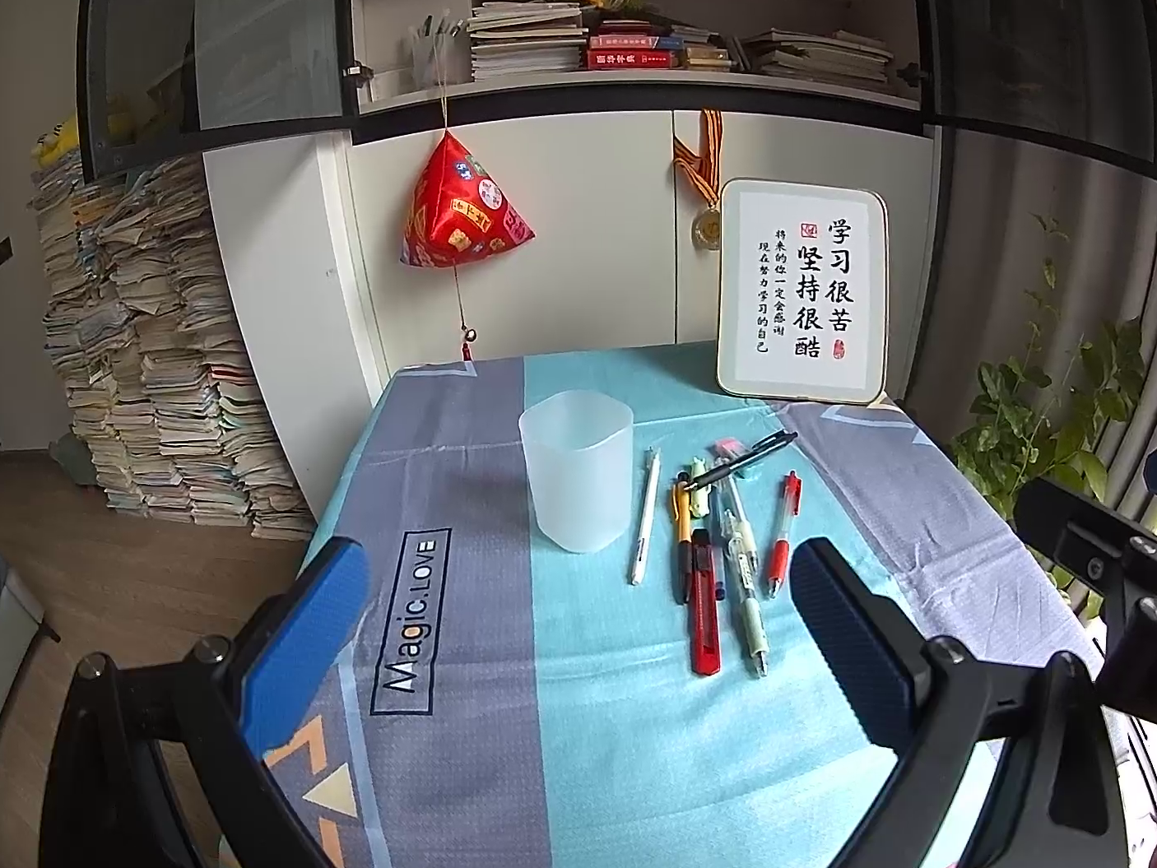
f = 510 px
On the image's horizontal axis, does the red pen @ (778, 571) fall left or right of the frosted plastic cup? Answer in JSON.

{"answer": "right"}

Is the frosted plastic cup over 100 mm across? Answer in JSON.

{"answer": false}

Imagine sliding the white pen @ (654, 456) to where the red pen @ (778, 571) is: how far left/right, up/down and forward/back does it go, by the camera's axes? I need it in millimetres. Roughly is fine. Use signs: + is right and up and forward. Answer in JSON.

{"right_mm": 70, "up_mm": -66, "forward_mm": -132}

